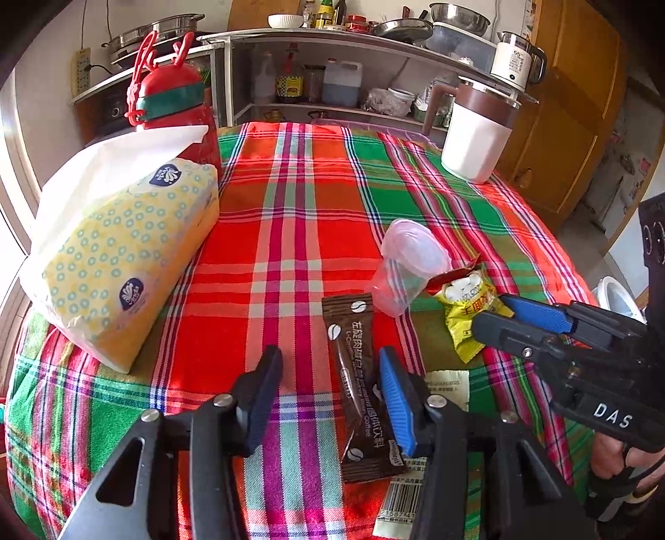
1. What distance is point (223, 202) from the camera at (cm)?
about 19.6 cm
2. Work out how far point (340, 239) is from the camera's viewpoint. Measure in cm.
about 17.9 cm
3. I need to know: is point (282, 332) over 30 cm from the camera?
no
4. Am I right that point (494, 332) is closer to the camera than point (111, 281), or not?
no
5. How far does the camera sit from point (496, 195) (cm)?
about 27.3 cm
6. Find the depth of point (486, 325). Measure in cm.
about 11.7 cm
